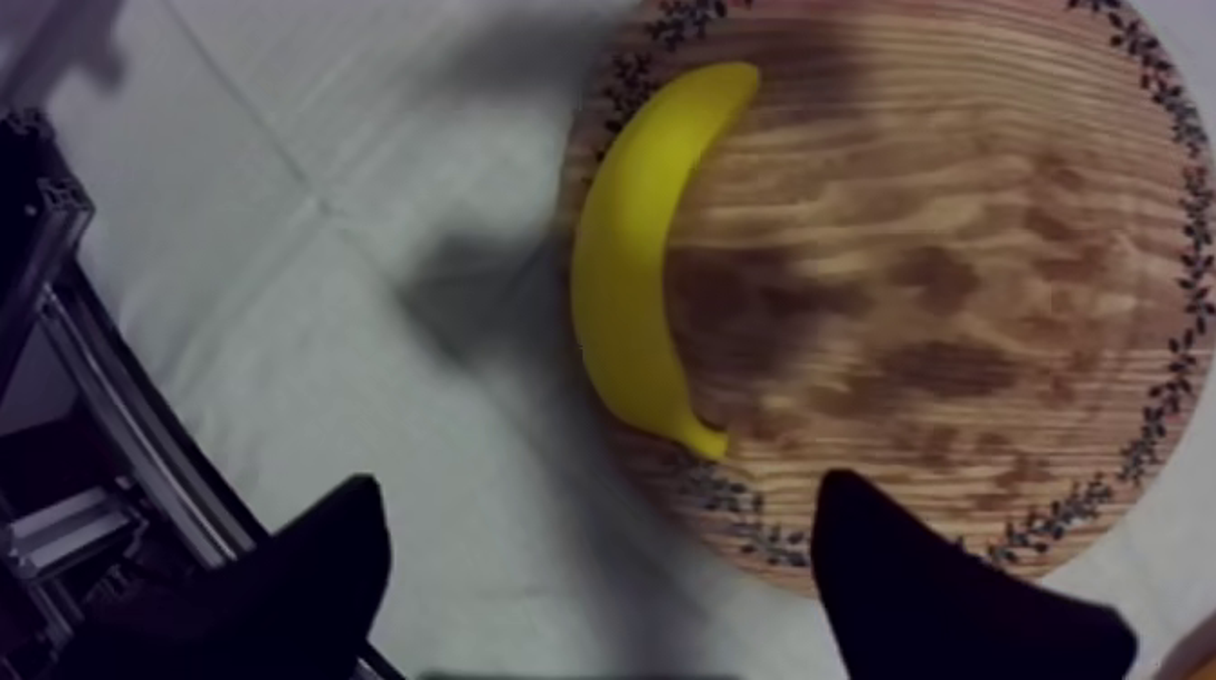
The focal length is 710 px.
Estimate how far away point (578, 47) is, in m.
0.26
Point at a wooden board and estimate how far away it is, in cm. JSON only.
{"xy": [943, 272], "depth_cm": 26.1}
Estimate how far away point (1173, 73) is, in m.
0.23
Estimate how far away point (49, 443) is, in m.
0.28
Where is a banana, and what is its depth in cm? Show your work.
Location: (625, 272)
Edges: (643, 431), (671, 81)
Size in the image = sqrt((671 - 643)**2 + (431 - 81)**2) = 351 px
True size ~ 12.8 cm
Distance from the camera = focal length * true size / size in the image = 710 * 12.8 / 351 = 25.9 cm
